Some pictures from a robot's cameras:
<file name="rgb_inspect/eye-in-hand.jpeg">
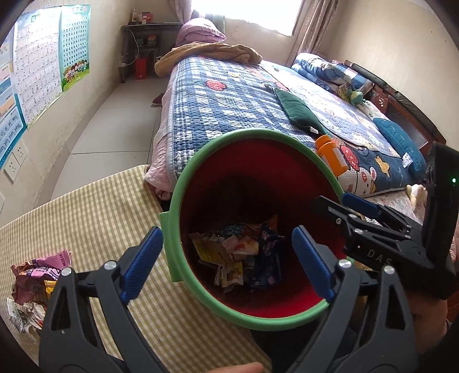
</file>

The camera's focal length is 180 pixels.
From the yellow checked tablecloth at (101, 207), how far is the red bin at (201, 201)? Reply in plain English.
A string stretched from the yellow checked tablecloth at (101, 207) to the red bin at (201, 201) would measure 7.2 inches.
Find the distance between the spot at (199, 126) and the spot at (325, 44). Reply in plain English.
The vector from the spot at (199, 126) to the spot at (325, 44) has a length of 122.8 inches.
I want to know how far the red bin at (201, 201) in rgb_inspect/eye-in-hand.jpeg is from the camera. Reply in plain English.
The distance from the camera to the red bin at (201, 201) in rgb_inspect/eye-in-hand.jpeg is 10.9 inches.
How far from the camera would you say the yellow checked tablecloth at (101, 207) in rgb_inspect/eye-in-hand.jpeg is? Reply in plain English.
The picture puts the yellow checked tablecloth at (101, 207) in rgb_inspect/eye-in-hand.jpeg at a depth of 9.7 inches.
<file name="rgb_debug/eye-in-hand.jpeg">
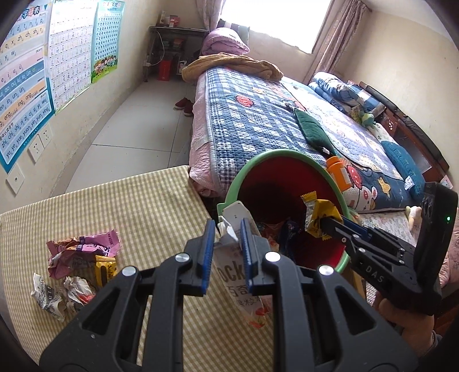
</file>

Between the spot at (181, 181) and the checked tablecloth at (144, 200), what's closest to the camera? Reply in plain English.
Between the spot at (181, 181) and the checked tablecloth at (144, 200), the one that comes first in depth is the checked tablecloth at (144, 200).
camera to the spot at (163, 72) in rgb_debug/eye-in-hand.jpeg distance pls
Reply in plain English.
The z-distance from the camera to the spot at (163, 72) in rgb_debug/eye-in-hand.jpeg is 71.4 inches.
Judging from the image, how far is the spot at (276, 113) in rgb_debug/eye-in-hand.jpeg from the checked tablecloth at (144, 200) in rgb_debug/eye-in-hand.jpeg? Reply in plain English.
The 3D distance between the spot at (276, 113) in rgb_debug/eye-in-hand.jpeg and the checked tablecloth at (144, 200) in rgb_debug/eye-in-hand.jpeg comes to 25.2 inches.
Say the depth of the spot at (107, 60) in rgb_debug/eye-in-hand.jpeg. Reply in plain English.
From the lens, the spot at (107, 60) in rgb_debug/eye-in-hand.jpeg is about 32.5 inches away.
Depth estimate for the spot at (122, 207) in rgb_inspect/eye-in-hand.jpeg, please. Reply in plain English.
From where the picture was taken, the spot at (122, 207) in rgb_inspect/eye-in-hand.jpeg is about 10.2 inches away.
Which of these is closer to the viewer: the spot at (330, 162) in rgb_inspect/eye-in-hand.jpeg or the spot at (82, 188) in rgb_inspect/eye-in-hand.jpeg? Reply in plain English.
Measured from the camera, the closer of the spot at (330, 162) in rgb_inspect/eye-in-hand.jpeg and the spot at (82, 188) in rgb_inspect/eye-in-hand.jpeg is the spot at (82, 188) in rgb_inspect/eye-in-hand.jpeg.
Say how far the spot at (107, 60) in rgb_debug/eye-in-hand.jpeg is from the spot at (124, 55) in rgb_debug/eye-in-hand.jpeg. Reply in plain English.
Going straight from the spot at (107, 60) in rgb_debug/eye-in-hand.jpeg to the spot at (124, 55) in rgb_debug/eye-in-hand.jpeg covers 12.9 inches.
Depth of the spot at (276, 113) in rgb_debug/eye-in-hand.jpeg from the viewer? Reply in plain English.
From the look of it, the spot at (276, 113) in rgb_debug/eye-in-hand.jpeg is 28.2 inches from the camera.
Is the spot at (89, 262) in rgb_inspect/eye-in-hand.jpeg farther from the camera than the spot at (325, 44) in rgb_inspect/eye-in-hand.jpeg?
no
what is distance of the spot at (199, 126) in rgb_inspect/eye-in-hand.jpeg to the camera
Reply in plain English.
From the look of it, the spot at (199, 126) in rgb_inspect/eye-in-hand.jpeg is 14.3 inches from the camera.
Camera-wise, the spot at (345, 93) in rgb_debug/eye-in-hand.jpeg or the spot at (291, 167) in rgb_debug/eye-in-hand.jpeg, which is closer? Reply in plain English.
In the comparison between the spot at (345, 93) in rgb_debug/eye-in-hand.jpeg and the spot at (291, 167) in rgb_debug/eye-in-hand.jpeg, the closer to the camera is the spot at (291, 167) in rgb_debug/eye-in-hand.jpeg.
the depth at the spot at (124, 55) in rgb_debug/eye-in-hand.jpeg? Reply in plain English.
The distance from the camera to the spot at (124, 55) in rgb_debug/eye-in-hand.jpeg is 41.5 inches.
